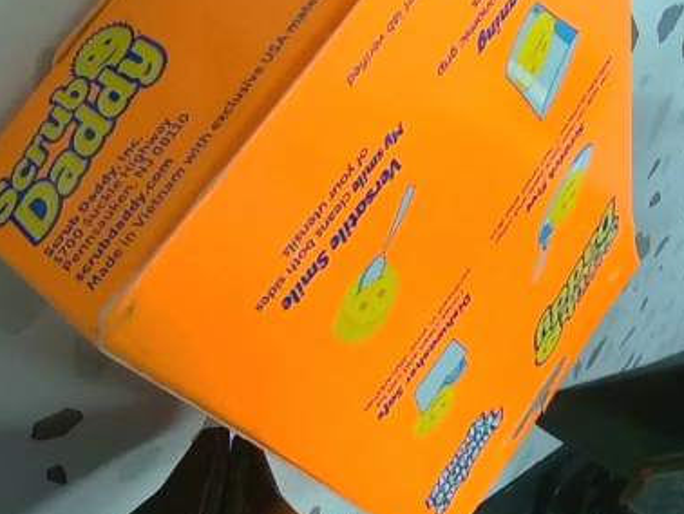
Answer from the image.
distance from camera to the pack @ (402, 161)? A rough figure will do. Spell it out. Ninety-eight millimetres
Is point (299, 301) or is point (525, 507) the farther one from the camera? Point (525, 507)
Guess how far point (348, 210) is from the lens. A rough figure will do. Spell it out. Ninety-three millimetres
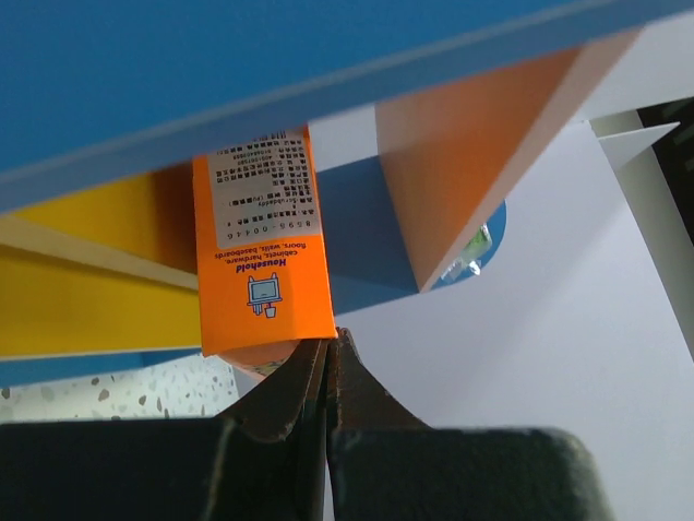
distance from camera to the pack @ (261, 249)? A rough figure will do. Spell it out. One hundred thirty-two millimetres
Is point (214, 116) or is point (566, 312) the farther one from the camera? Point (566, 312)
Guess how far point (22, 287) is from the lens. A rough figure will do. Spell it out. Two hundred fifty-one millimetres
